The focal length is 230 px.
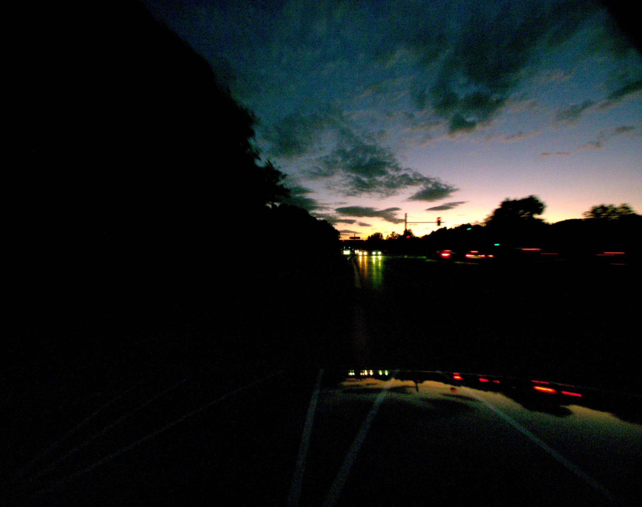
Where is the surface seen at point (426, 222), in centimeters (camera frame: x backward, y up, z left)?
(-3554, 525, -1639)

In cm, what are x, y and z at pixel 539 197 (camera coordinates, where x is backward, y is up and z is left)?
(-4023, 1044, -3877)

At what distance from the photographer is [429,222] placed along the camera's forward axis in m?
35.4

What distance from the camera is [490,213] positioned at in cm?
5433

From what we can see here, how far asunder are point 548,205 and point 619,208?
83.9 feet

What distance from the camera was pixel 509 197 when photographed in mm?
42061

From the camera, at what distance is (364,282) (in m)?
11.3

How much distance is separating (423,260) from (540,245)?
107 ft

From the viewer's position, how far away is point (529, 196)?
40296mm

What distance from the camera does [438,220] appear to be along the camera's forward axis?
3499cm

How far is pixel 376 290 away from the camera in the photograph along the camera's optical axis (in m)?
9.01

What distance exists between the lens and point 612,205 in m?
50.3

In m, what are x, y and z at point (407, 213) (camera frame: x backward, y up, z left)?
(-35.77, 6.69, -13.45)

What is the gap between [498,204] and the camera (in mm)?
51391
